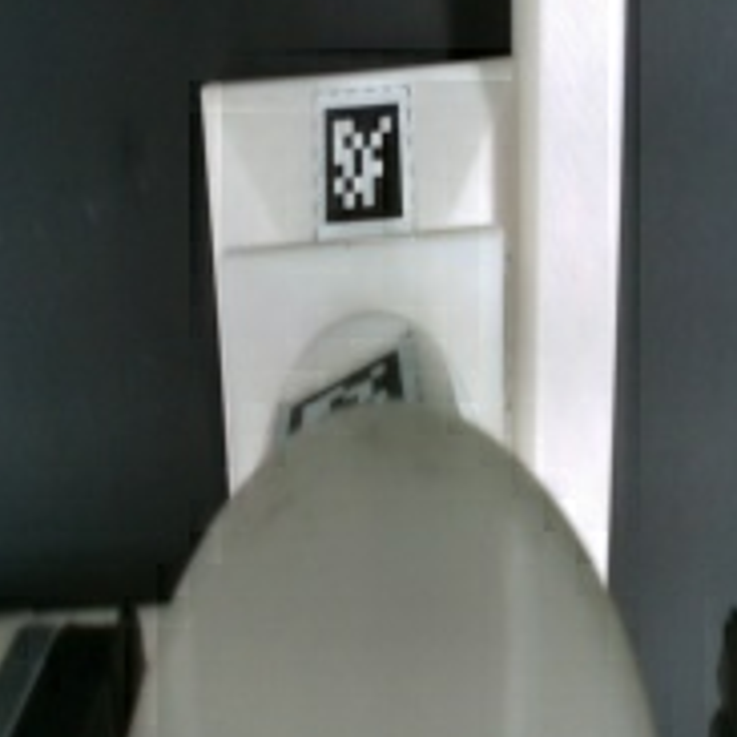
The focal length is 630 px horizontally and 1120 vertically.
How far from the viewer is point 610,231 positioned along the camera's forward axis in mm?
167

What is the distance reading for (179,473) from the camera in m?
0.209

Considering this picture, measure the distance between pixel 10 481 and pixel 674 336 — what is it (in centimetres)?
21.2

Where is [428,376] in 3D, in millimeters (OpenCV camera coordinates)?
(13, 1, 137)

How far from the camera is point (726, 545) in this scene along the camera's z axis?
0.212 metres

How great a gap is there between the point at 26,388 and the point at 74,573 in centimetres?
3.7

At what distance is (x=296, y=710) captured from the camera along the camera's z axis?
0.073m

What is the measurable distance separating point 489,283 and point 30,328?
0.471ft

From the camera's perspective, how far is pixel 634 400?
0.204 meters

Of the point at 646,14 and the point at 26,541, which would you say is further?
the point at 26,541

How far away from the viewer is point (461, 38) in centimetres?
18.8

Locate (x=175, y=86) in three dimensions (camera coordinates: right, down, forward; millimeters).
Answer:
(-57, -47, 188)

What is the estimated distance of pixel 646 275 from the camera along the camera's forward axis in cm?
19.7

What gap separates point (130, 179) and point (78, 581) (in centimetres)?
7.8

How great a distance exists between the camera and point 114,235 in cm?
19.5

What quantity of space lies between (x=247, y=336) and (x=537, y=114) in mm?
82

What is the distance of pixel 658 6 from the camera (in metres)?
0.183

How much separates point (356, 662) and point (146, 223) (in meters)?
0.145

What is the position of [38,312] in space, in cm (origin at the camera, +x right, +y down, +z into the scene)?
(-10.1, -1.0, 19.8)

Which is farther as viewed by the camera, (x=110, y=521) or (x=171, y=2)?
(x=110, y=521)
